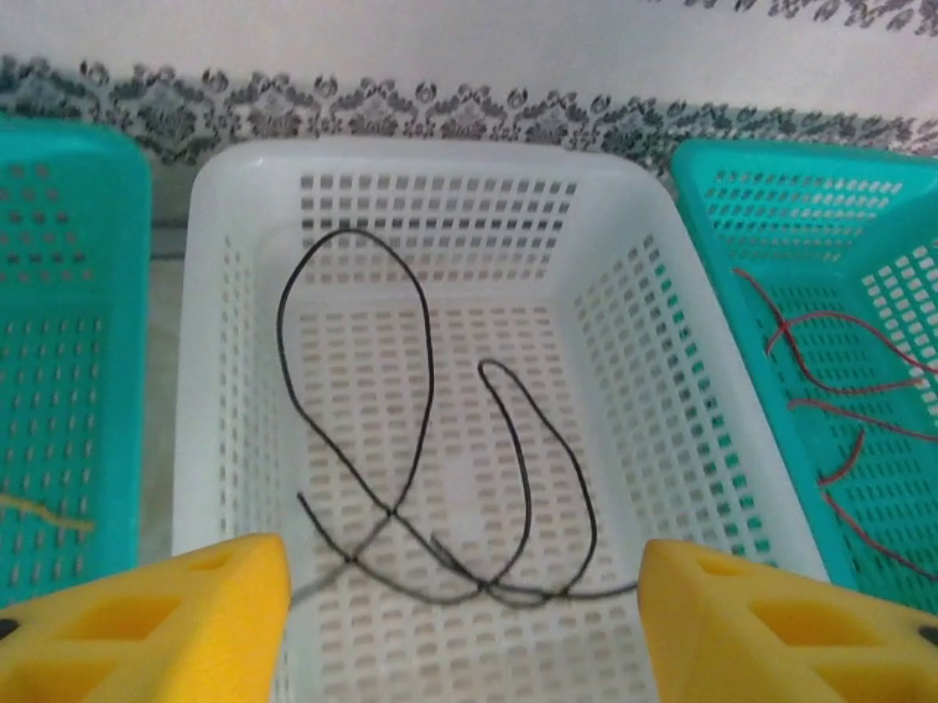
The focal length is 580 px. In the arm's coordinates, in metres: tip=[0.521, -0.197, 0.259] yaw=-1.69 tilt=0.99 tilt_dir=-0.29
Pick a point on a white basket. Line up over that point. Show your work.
White basket: at (554, 259)
Going straight down, the gripper lands at: (344, 643)
Gap right in the image ≈ 0.114 m
Gap up in the image ≈ 0.235 m
Image right, in the arm's axes = (cos(yaw), sin(yaw)) = (cos(-1.69), sin(-1.69)) = (-0.119, -0.993)
Image up, in the arm's axes = (-sin(yaw), cos(yaw)) = (0.993, -0.119)
Move = gap right × image right + gap up × image up = 0.114 × (-0.119, -0.993) + 0.235 × (0.993, -0.119) = (0.220, -0.141) m
Target = tip + move = (0.521, -0.197) + (0.220, -0.141) = (0.741, -0.338) m
Distance to move = √(0.220² + (-0.141)²) = 0.261 m
Lined up before the move (within 0.02 m)? 0.261 ≥ 0.02, so no
